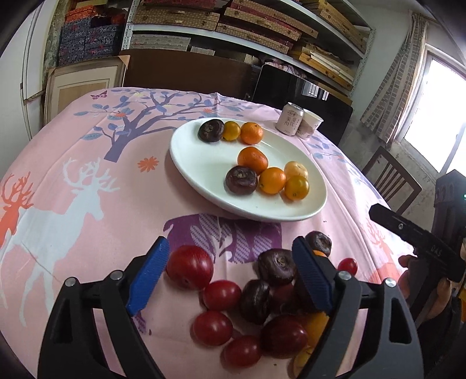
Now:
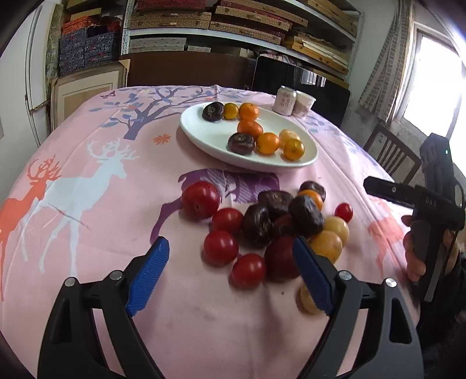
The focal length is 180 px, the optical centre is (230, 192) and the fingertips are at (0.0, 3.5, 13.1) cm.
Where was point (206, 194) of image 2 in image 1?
[196, 264]
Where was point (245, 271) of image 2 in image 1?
[239, 354]
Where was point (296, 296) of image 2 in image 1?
[288, 366]
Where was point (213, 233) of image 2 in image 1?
[204, 312]
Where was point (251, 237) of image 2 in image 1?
[248, 317]
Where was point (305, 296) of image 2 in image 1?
[298, 362]
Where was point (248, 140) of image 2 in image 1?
[251, 177]
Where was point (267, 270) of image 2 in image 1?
[262, 344]
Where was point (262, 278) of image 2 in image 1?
[257, 360]
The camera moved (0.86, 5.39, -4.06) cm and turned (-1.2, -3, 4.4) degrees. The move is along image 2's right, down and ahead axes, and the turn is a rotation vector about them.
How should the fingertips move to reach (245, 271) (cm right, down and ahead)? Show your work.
In image 1: (239, 354)
Lens distortion: too large to triangulate
Depth ≈ 12.7 cm
Right of the camera ≈ 1.2 cm
Down from the camera ≈ 6.1 cm
From the fingertips = (right, down, depth) - fingertips = (1.2, 6.1, 12.7) - (0.0, 3.5, 13.1) = (1.2, 2.6, -0.4) cm
If I closed now, would that point be between the fingertips? no
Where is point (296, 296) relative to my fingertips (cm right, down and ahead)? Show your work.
In image 1: (288, 366)
Lens distortion: too large to triangulate
Depth ≈ 13.7 cm
Right of the camera ≈ 6.0 cm
Down from the camera ≈ 9.5 cm
From the fingertips = (right, down, depth) - fingertips = (6.0, 9.5, 13.7) - (0.0, 3.5, 13.1) = (6.0, 6.0, 0.6) cm
If I closed now, would that point be between the fingertips? no
